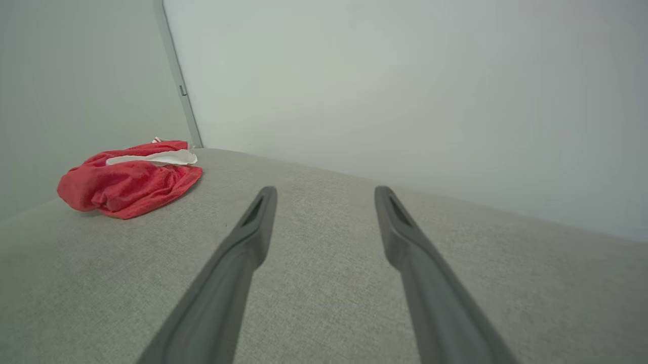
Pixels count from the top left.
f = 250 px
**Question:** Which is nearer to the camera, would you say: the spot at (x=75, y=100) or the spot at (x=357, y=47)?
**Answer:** spot at (x=357, y=47)

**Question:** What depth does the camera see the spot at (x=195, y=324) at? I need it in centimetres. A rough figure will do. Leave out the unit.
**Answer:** 6

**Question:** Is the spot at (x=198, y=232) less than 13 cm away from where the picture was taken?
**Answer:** no

